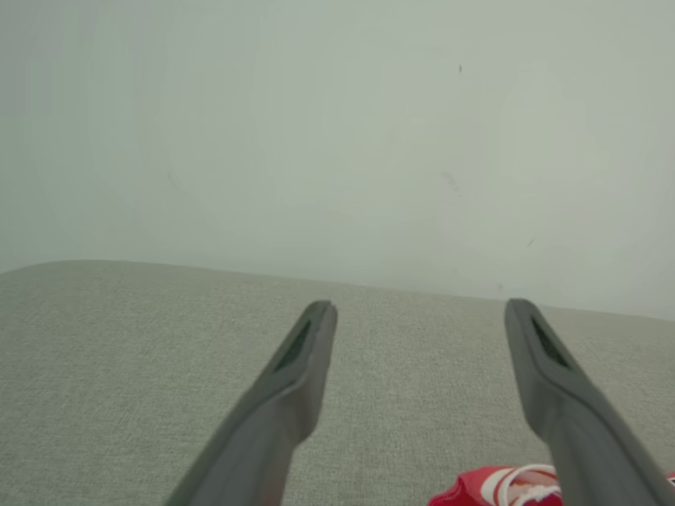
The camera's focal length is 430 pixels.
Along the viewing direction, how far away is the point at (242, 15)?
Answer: roughly 21.4 in
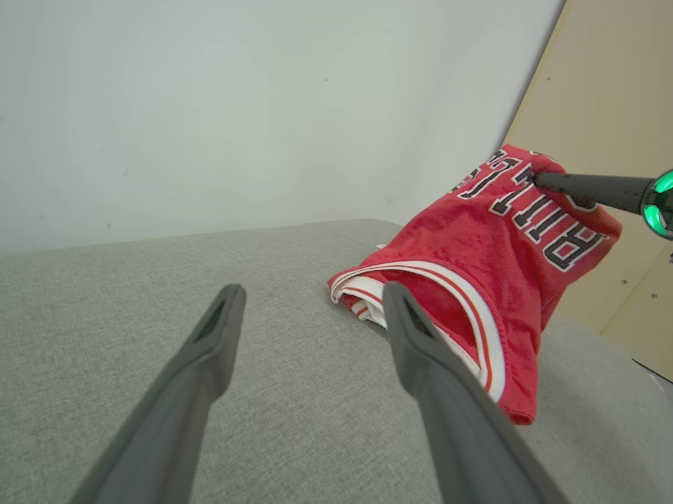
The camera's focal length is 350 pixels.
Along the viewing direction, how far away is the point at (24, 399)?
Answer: roughly 6.2 in
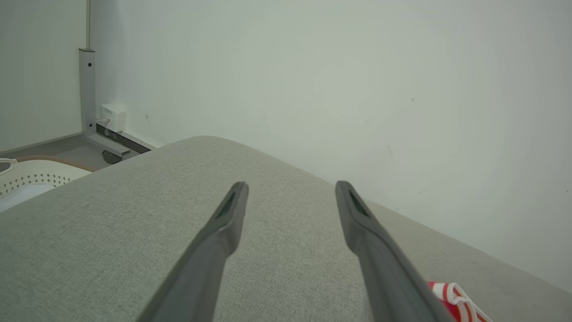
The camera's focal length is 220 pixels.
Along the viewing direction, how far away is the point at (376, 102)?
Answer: roughly 24.3 in
